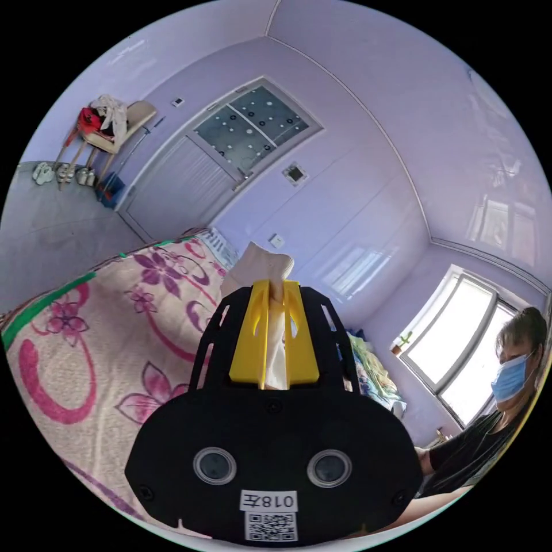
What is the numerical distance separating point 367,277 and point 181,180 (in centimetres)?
253.1

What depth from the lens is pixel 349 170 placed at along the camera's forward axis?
149.9cm

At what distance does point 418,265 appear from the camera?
2.130 meters

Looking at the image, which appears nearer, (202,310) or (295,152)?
(202,310)

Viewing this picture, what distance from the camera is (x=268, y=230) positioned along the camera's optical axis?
1603mm

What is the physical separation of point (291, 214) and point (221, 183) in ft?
2.619

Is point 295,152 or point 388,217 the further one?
point 388,217

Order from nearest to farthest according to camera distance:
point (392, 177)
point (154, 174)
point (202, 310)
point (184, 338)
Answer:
1. point (184, 338)
2. point (202, 310)
3. point (154, 174)
4. point (392, 177)

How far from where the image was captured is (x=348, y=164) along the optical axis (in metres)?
1.472

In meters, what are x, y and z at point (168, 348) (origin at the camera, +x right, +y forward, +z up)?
(-0.206, 0.247, -0.127)

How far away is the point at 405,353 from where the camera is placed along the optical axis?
1621mm

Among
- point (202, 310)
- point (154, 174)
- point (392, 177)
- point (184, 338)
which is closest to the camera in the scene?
point (184, 338)

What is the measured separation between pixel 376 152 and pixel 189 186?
2.254m

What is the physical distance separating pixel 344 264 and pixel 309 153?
135.0 cm

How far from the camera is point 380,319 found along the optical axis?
2155mm

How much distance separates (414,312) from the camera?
180.8 cm

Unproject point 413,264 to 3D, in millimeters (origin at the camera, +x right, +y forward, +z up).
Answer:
(2293, 2153, 267)

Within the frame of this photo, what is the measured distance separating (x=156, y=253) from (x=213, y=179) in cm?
135.9

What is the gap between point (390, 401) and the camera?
100.1 centimetres

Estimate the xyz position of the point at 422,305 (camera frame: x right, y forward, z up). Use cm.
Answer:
(209.0, 176.5, -35.3)

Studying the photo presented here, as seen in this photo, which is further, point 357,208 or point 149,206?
point 357,208

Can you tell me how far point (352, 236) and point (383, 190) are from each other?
80.0 cm

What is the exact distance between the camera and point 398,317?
1962 mm
